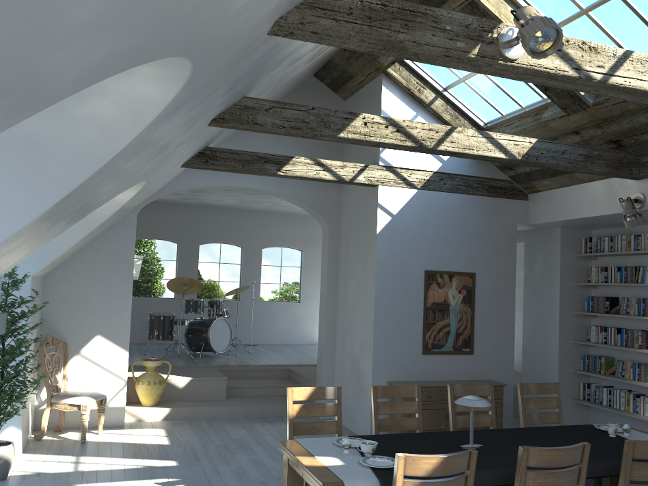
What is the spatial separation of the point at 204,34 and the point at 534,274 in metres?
7.49

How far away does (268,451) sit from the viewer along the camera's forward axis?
261 inches

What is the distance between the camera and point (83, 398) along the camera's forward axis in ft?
22.0

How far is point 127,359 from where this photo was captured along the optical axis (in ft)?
24.7

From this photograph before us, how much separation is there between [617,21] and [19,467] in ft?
22.4

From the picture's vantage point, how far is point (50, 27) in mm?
1269

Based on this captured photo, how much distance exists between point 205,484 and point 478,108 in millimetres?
5343

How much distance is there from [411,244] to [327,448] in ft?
12.6

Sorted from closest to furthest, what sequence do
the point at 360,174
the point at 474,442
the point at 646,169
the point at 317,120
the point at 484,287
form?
the point at 474,442 → the point at 317,120 → the point at 646,169 → the point at 360,174 → the point at 484,287

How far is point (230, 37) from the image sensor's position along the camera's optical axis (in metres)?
2.56

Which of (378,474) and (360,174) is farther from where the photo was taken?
(360,174)

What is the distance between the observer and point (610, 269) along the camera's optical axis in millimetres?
7878

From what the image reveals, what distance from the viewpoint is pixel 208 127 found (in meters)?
5.11

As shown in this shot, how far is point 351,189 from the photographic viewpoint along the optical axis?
8.27 m

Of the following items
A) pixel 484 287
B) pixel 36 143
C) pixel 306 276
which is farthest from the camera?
pixel 306 276

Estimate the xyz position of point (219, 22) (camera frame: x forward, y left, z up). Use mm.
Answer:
(2217, 379, 800)

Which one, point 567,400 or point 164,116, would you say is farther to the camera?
point 567,400

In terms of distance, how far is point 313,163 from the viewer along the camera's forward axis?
7.16m

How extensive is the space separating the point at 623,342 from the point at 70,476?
6.49m

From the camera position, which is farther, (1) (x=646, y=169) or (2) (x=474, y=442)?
(1) (x=646, y=169)

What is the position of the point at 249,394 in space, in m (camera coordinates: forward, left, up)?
(9.01, 1.11, -2.25)

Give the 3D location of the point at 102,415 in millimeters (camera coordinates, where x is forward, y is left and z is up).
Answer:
(7059, 2586, -2008)

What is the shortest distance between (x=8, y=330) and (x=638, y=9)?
6038 millimetres
